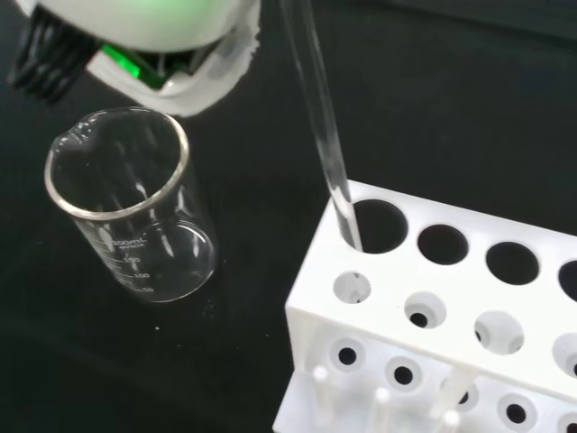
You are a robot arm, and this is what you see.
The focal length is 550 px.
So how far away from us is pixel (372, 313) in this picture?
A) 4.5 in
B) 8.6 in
B)
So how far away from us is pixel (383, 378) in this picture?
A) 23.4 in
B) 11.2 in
B)
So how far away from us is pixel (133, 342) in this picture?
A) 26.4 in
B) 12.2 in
B)
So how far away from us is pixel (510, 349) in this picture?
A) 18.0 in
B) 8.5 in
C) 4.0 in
B)
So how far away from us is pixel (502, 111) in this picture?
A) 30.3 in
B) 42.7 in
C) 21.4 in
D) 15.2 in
D)
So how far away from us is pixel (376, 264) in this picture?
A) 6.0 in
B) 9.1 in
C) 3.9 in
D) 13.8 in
B)
